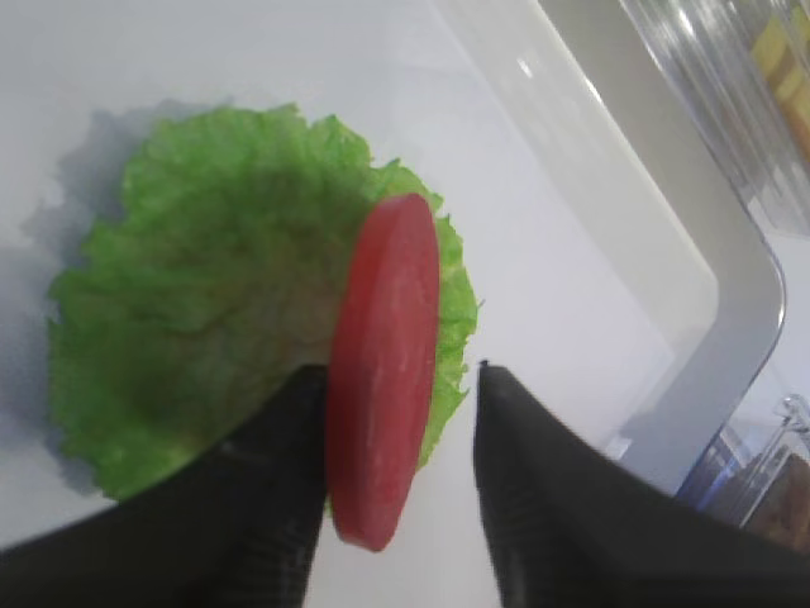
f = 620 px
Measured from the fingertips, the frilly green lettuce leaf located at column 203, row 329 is 0.066 m away.
